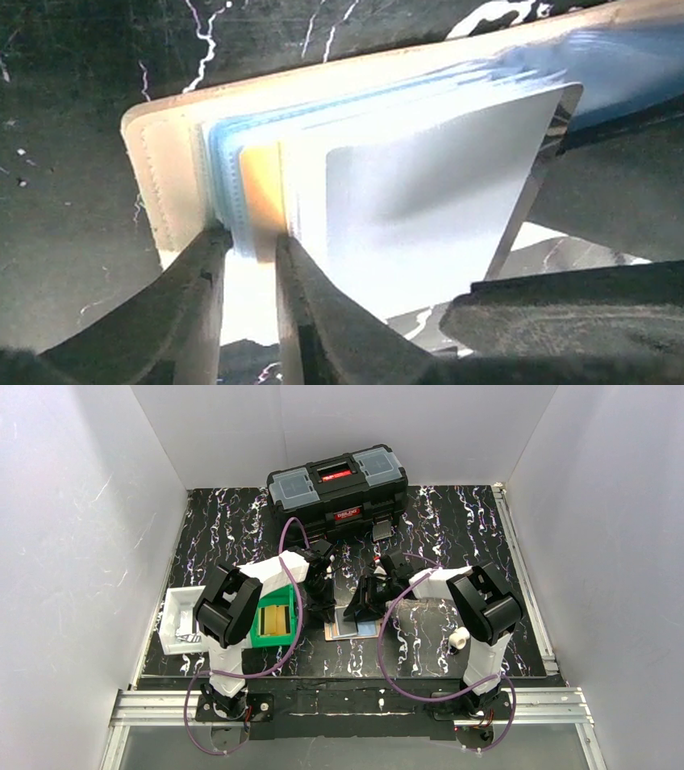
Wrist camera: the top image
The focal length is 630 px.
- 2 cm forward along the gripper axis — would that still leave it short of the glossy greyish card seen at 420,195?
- No
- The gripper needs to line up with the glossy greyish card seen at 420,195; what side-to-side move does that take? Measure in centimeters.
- Roughly 4.1 cm to the right for the glossy greyish card seen at 420,195.
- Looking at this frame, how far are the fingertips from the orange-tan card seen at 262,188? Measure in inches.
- About 0.9 in.
